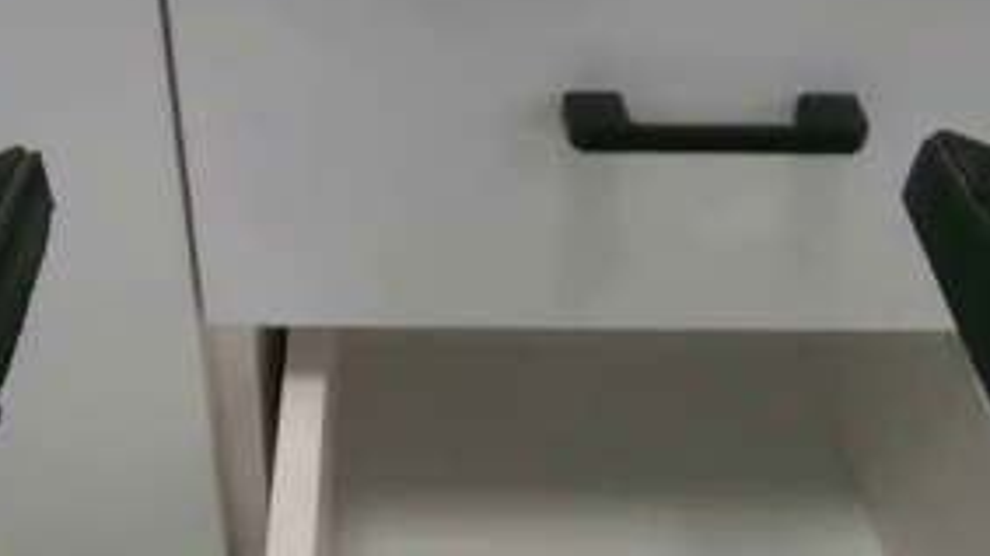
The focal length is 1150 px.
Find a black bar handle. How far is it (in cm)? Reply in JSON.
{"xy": [718, 127], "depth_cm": 38.2}
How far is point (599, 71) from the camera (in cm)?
38.5
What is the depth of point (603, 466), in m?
0.616
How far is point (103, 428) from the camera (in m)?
0.481
